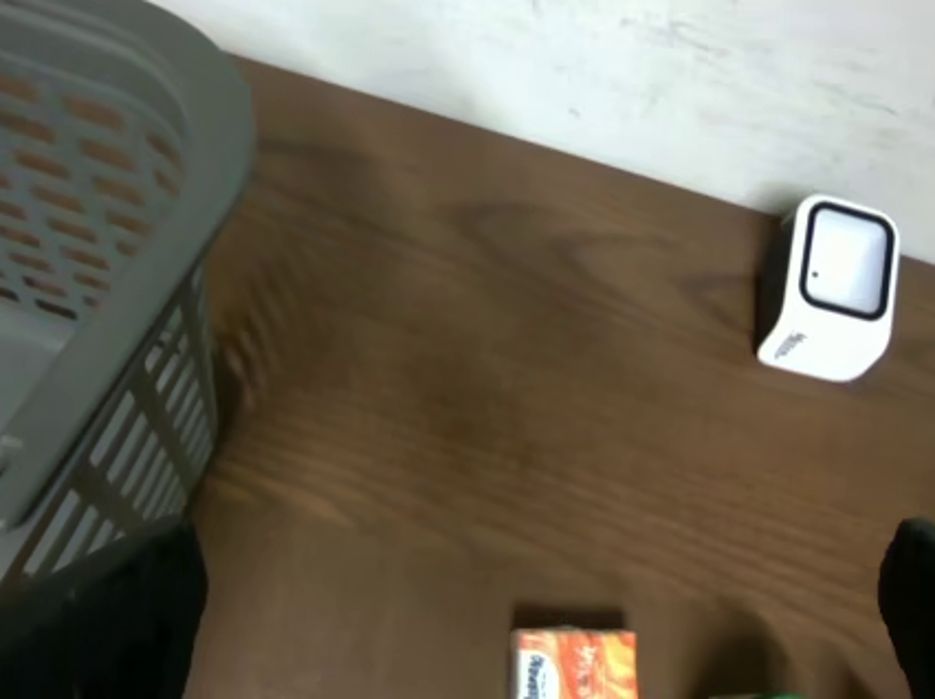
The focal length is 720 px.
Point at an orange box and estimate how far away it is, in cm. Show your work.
Position in the image: (573, 664)
Opposite edges: (515, 663), (634, 663)
Size in the image = 634 - 515 = 119 px
Actual size ~ 7.0 cm
Depth = focal length * actual size / size in the image = 720 * 7.0 / 119 = 42.4 cm
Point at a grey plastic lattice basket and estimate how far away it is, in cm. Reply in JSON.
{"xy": [1, 339], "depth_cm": 44.6}
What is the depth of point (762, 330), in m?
0.569
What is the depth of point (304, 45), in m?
0.594
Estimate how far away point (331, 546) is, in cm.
43.7
